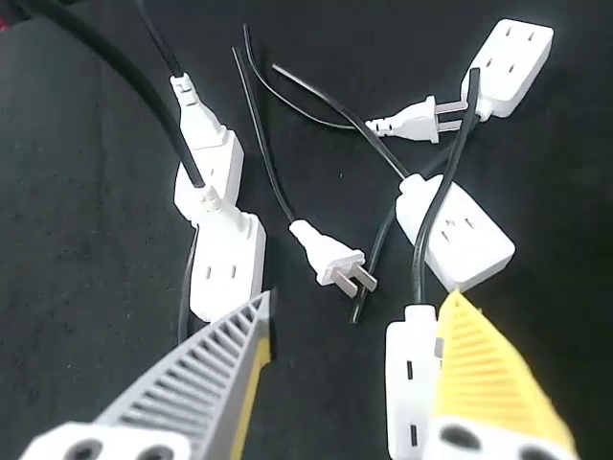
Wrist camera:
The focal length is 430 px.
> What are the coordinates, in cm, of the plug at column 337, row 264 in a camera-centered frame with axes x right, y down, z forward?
(1.4, 1.4, 19.1)
